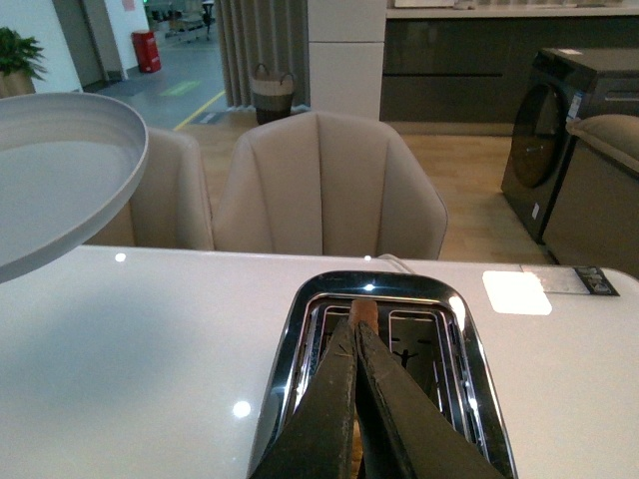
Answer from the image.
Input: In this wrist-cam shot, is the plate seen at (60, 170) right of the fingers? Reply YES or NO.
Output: NO.
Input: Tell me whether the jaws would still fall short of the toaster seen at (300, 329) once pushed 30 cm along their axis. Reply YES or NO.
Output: NO.
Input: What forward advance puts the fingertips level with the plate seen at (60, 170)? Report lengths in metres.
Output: 0.218 m.
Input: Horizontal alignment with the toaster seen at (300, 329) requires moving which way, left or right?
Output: Left.
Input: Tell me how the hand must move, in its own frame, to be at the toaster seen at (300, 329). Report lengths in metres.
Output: 0.024 m left / 0.146 m down / 0.162 m forward.
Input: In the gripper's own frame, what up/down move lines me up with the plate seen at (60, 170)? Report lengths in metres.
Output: 0.034 m down.
